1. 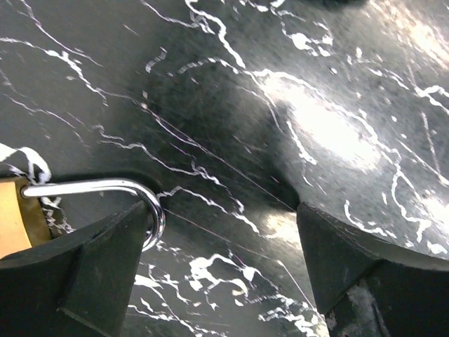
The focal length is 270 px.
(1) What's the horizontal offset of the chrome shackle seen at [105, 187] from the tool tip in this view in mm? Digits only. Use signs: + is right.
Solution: -62
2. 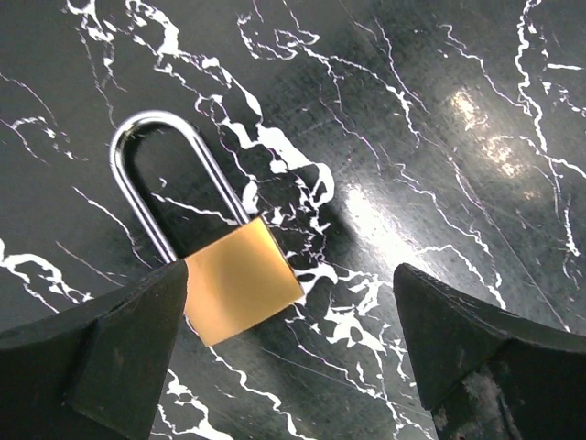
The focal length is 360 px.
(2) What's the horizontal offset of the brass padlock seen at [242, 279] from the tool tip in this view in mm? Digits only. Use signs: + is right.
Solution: -23
